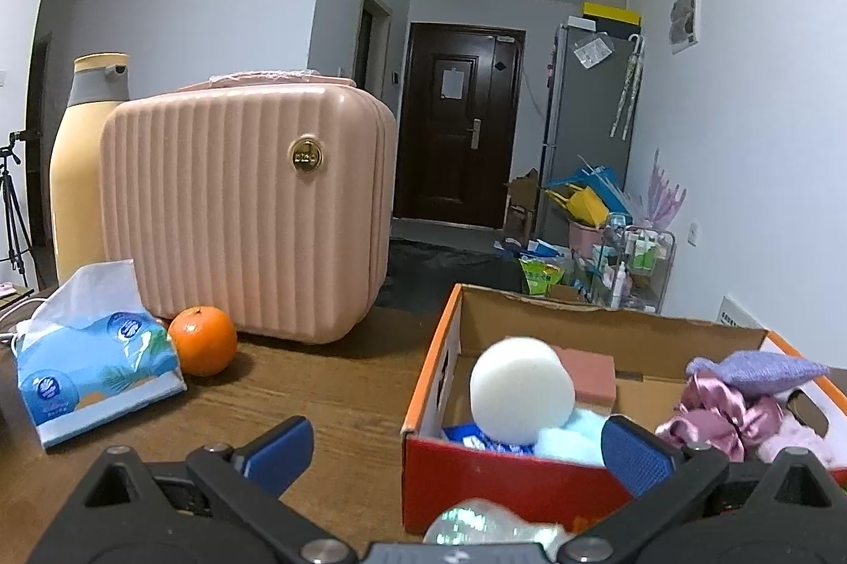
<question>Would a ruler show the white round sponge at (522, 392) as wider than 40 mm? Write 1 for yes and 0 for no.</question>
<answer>1</answer>
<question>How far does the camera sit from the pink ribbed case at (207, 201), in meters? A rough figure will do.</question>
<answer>0.35 m or so.</answer>
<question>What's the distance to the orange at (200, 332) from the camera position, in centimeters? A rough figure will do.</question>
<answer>Roughly 32 cm from the viewpoint.</answer>
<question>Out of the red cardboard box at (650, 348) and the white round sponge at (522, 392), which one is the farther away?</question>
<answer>The red cardboard box, by depth.</answer>
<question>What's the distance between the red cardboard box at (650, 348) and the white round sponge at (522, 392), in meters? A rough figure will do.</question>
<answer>It comes to 0.21 m.</answer>
